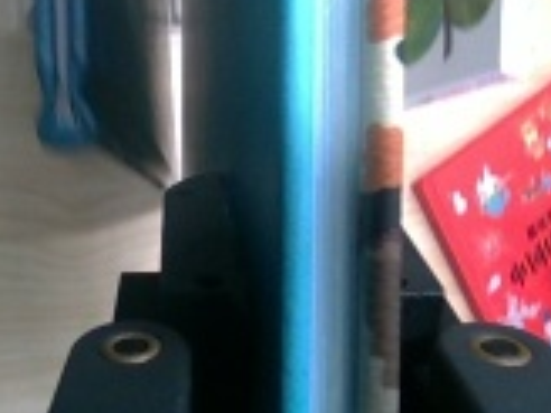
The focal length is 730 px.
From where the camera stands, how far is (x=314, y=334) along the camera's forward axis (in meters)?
0.069

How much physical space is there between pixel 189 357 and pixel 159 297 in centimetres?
1.2

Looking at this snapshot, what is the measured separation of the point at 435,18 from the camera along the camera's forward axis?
38.8 centimetres

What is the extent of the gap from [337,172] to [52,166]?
31.6 centimetres

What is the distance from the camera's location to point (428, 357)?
0.084 meters

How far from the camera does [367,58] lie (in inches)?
2.70

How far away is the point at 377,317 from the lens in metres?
0.069

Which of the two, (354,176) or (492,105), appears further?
(492,105)

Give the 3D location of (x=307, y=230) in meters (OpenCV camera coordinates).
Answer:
(0.003, 0.002, 0.069)

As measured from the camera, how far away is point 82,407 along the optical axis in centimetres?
6.5

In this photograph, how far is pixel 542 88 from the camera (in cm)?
53.0

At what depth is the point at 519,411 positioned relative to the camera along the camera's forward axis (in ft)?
0.226

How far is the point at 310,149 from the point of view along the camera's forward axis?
0.227 ft

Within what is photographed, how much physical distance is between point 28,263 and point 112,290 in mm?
46

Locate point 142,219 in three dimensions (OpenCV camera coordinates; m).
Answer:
(-0.071, 0.007, 0.383)

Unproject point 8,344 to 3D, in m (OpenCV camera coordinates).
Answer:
(-0.132, 0.068, 0.346)

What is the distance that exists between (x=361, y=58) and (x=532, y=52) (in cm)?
50.3

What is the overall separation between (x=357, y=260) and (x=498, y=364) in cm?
2.0

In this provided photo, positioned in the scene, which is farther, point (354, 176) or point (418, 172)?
point (418, 172)

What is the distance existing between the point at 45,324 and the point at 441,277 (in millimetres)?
254
